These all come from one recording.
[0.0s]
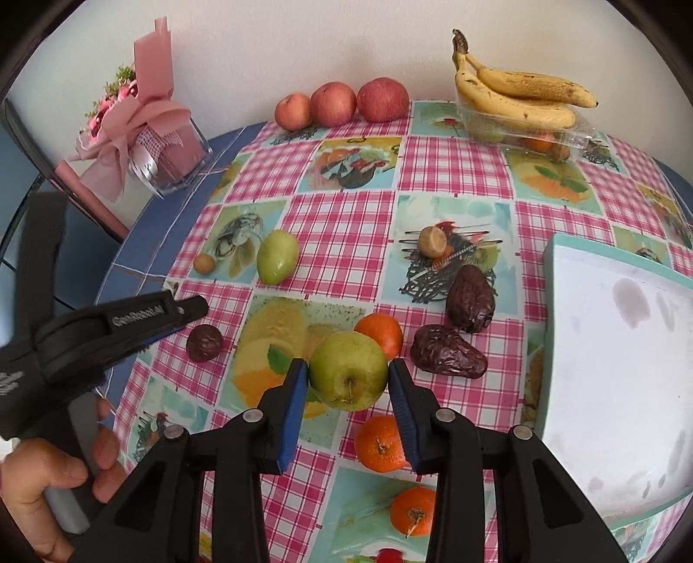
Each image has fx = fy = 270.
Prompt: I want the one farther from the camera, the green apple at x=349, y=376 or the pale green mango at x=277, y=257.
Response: pale green mango

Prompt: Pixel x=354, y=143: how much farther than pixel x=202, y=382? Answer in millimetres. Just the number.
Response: 93

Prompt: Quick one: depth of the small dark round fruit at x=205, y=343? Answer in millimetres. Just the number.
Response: 210

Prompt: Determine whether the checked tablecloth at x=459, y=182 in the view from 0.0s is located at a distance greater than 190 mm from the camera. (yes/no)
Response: Yes.

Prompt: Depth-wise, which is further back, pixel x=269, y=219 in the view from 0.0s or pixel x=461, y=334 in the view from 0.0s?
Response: pixel x=269, y=219 in the view from 0.0s

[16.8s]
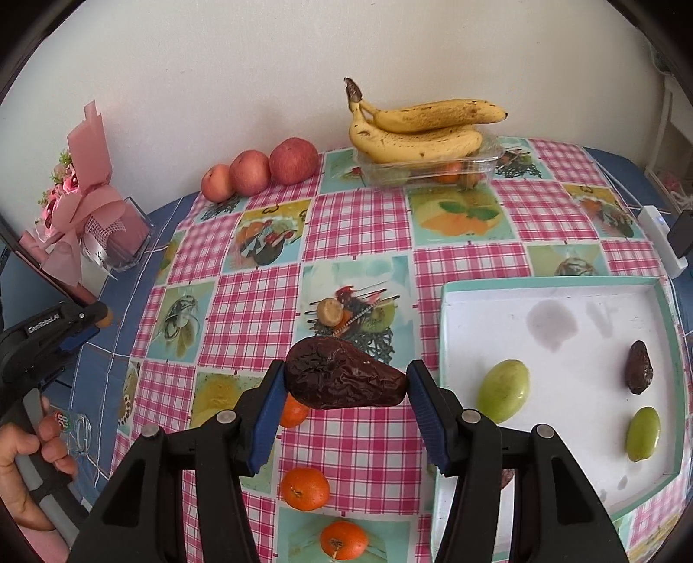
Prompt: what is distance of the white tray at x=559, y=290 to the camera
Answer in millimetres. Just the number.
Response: 193

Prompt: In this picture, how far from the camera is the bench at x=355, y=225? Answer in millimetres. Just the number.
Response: 302

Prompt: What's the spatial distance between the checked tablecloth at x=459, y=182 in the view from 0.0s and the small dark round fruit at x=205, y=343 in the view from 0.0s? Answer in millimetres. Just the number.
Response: 292

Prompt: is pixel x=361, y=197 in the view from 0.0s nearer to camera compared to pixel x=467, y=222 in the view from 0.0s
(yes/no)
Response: No.

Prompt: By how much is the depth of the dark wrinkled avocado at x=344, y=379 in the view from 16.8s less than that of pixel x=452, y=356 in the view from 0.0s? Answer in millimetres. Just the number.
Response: 50

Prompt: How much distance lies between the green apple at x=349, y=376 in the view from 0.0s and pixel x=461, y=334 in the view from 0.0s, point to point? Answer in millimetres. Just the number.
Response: 114

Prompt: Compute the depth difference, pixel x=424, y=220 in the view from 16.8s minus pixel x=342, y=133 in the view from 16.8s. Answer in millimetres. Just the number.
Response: -112

